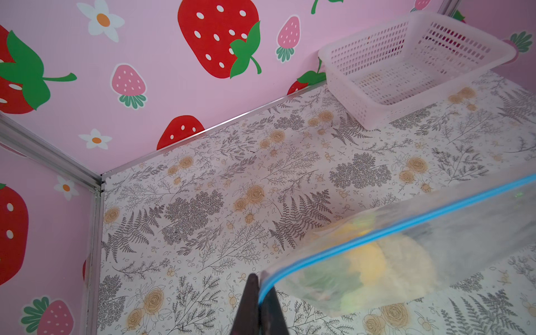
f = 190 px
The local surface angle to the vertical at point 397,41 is 12 deg.
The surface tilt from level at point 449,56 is 82 deg.
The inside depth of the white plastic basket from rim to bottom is 10 centimeters.
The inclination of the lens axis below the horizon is 56 deg.
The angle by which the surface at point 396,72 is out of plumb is 89 deg.
